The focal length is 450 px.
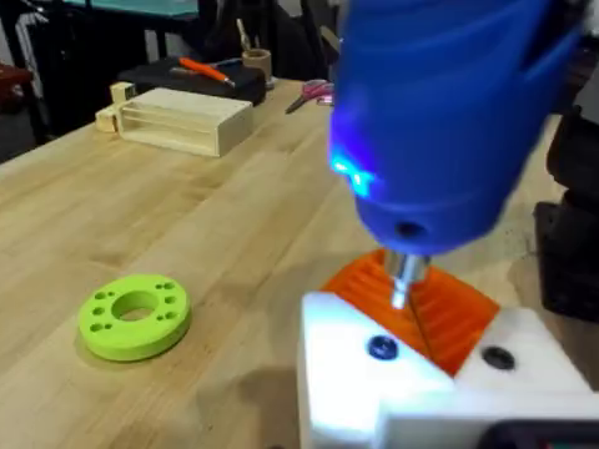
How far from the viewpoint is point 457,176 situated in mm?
87

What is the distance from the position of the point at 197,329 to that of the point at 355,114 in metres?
0.325

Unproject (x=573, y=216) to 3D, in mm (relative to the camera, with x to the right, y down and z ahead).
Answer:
(267, -8, 454)

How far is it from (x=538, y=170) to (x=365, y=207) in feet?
2.141

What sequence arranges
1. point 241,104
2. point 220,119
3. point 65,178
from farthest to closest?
point 241,104 > point 220,119 > point 65,178

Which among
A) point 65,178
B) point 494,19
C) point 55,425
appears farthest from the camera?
point 65,178

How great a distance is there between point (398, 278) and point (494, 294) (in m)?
0.330

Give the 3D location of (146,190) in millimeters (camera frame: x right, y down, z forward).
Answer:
(-198, -44, 580)

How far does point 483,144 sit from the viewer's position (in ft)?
0.271

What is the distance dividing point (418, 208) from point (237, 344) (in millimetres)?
302

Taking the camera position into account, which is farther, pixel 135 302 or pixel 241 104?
pixel 241 104

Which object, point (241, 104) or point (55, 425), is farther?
point (241, 104)

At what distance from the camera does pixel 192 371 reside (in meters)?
0.344

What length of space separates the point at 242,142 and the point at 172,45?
6.211 ft

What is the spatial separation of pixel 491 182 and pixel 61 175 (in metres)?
0.634

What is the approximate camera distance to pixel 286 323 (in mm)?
390

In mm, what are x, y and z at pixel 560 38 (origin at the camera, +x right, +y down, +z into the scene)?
(44, -32, 79)

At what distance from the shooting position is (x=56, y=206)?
537 mm

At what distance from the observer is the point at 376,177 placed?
93 millimetres

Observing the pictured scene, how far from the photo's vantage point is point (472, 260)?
47.7 cm

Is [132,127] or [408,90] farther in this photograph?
[132,127]

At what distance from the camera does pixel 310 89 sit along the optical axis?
93.4cm

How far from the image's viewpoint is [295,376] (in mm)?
344
